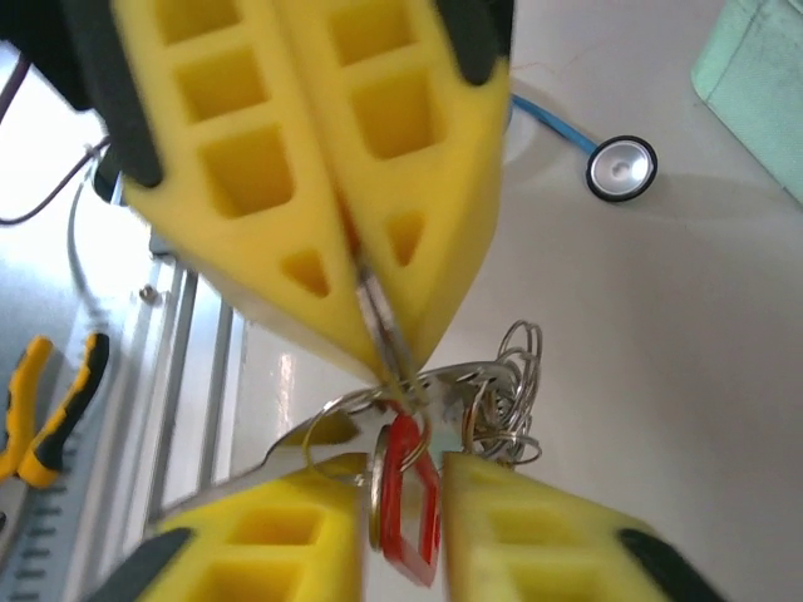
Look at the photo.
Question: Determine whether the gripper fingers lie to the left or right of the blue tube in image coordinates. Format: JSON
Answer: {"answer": "left"}

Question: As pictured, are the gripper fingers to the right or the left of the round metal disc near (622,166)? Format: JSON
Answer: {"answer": "left"}

